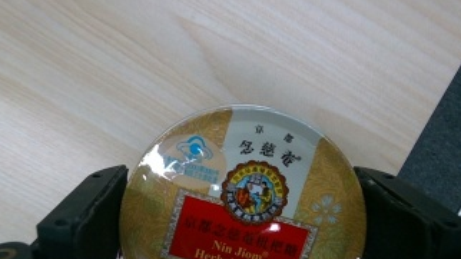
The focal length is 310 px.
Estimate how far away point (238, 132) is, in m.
0.081
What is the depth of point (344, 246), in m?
0.084
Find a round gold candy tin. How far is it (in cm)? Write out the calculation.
Location: (242, 226)
Opposite edges: (120, 221), (364, 221)
Span in pixels = 364 − 120 = 244 px
Real span ≈ 6.5 cm
Depth = focal length × real span / span in pixels = 310 × 6.5 / 244 = 8.3 cm
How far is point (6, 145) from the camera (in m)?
0.157
